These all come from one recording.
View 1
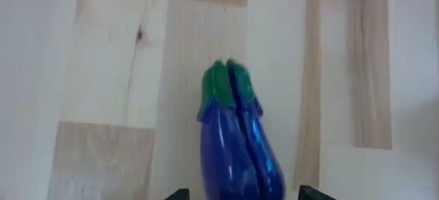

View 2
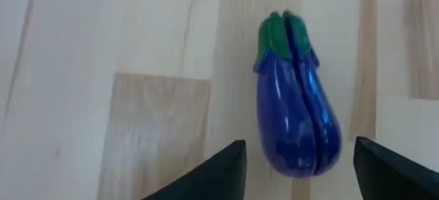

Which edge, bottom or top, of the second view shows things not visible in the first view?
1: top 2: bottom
2
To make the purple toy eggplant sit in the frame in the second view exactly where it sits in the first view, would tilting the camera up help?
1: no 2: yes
2
